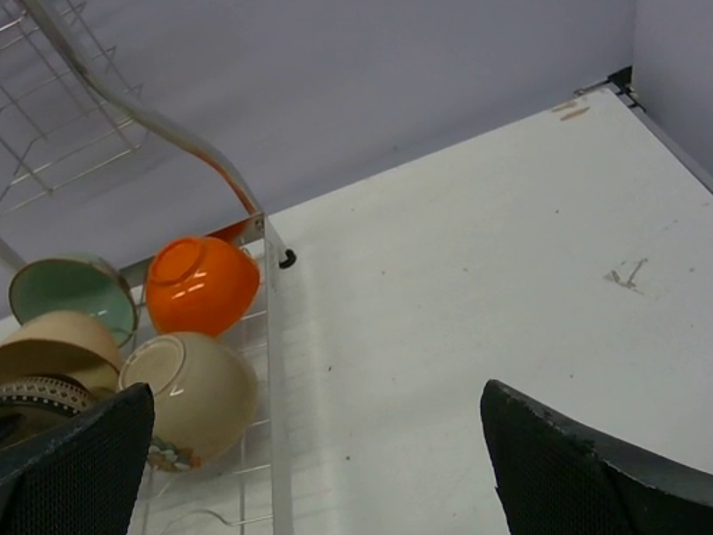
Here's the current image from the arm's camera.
From the fingertips, how far forward (along the gripper axis) is the cream bowl at [196, 395]? Not visible? Then just say "not visible".

Roughly 12.9 cm ahead of the tips.

Find a rack. Give the pixel, then the depth in cm. Not visible? Then just say "not visible".

[278, 436], 40.4 cm

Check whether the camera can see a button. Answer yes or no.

no

